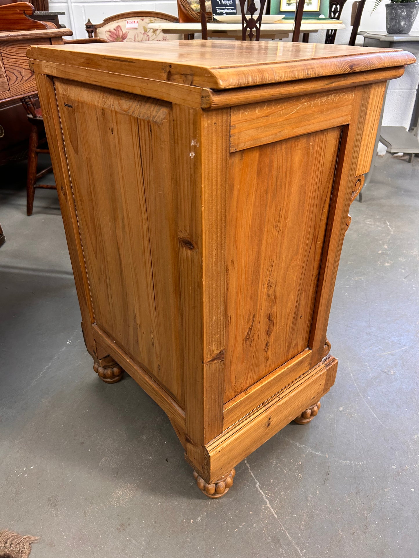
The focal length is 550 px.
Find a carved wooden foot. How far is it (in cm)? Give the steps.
Location: (216, 485)
Edge pixels: (198, 487), (232, 482)
Apparent size = sqrt((232 - 198)**2 + (487 - 482)**2) = 34 px
True size ~ 7.1 cm
Depth = focal length * true size / apparent size = 550 * 7.1 / 34 = 114.9 cm
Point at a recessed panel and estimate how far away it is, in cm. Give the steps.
Location: (126, 220)
Edge pixels: (101, 88), (180, 400)
Apparent size = sqrt((180 - 101)**2 + (400 - 88)**2) = 322 px
True size ~ 60.6 cm
Depth = focal length * true size / apparent size = 550 * 60.6 / 322 = 103.5 cm
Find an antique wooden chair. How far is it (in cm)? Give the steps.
Location: (131, 35)
Edge pixels: (86, 29), (182, 35)
Apparent size = sqrt((182 - 86)**2 + (35 - 29)**2) = 96 px
True size ~ 50.9 cm
Depth = focal length * true size / apparent size = 550 * 50.9 / 96 = 291.6 cm
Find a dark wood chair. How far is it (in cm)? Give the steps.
Location: (35, 152)
Edge pixels: (30, 214), (35, 98)
Apparent size = sqrt((35 - 30)**2 + (214 - 98)**2) = 116 px
True size ~ 50.6 cm
Depth = focal length * true size / apparent size = 550 * 50.6 / 116 = 239.9 cm
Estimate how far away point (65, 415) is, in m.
1.361
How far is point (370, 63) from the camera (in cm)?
90.3
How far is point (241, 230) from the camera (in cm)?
90.6
